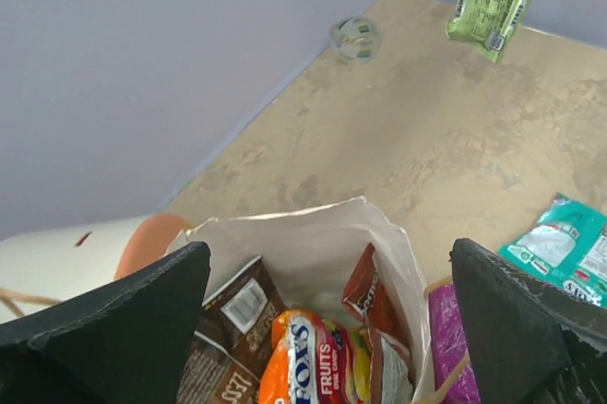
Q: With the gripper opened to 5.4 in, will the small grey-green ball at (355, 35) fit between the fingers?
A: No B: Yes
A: B
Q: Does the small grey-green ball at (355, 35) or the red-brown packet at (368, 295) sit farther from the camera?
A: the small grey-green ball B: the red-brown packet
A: A
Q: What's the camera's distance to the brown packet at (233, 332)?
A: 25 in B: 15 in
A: B
